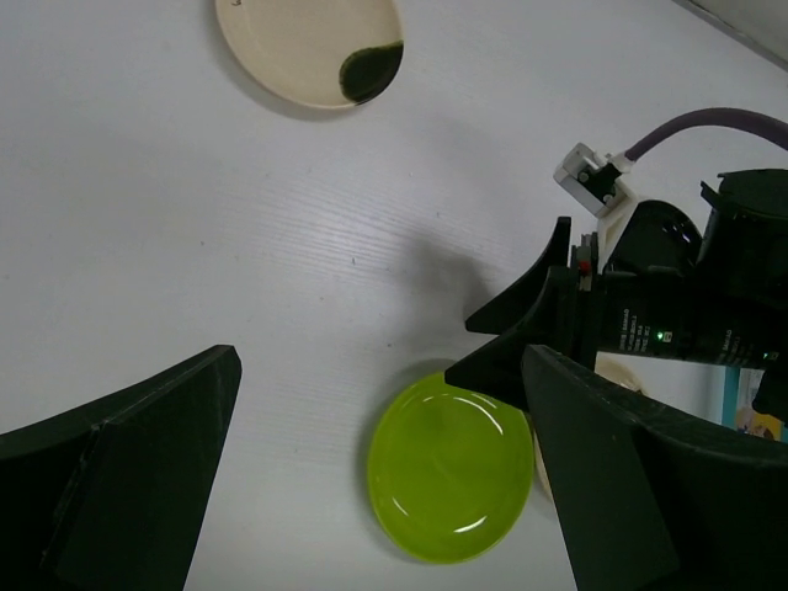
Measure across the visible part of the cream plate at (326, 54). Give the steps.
True span ≈ 13.6 cm
Edge pixels: (235, 54), (402, 54)
Apparent span = 402 - 235 = 167 px
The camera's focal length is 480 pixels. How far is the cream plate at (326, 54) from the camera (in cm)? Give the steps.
Depth = focal length · true span / apparent span = 480 · 13.6 / 167 = 39.1 cm
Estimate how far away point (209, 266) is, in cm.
34.2
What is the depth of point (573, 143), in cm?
48.8
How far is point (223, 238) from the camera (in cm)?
34.8
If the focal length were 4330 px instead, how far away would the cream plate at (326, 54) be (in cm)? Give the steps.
Depth = focal length · true span / apparent span = 4330 · 13.6 / 167 = 352.6 cm
